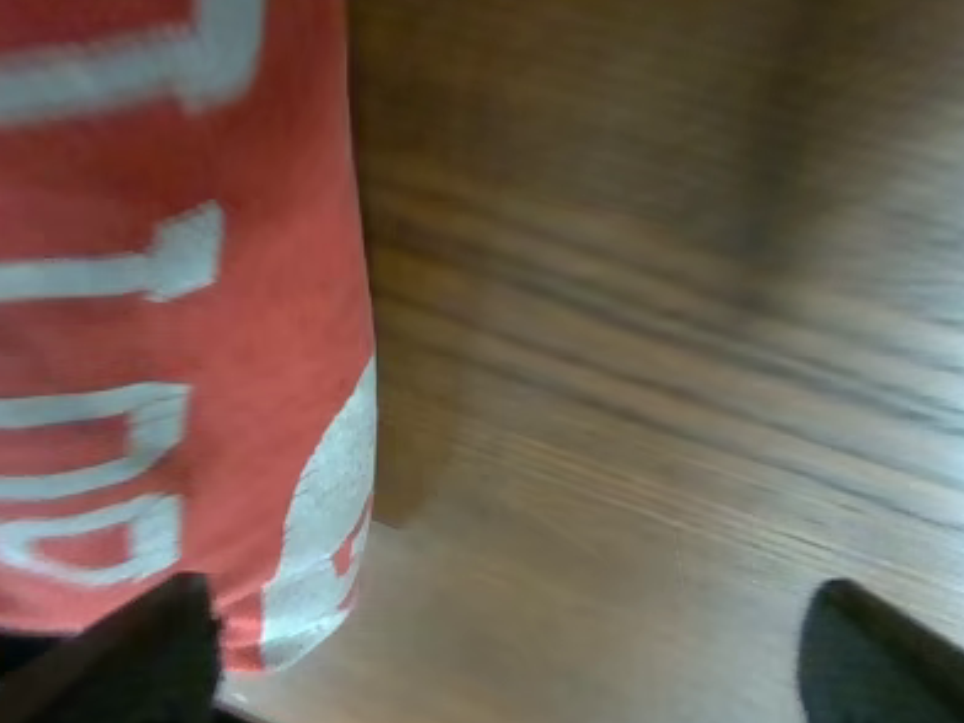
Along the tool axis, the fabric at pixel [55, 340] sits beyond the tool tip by 18 mm.
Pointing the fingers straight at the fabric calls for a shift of 57 mm left and 27 mm up.
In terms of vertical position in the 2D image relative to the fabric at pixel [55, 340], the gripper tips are further down.
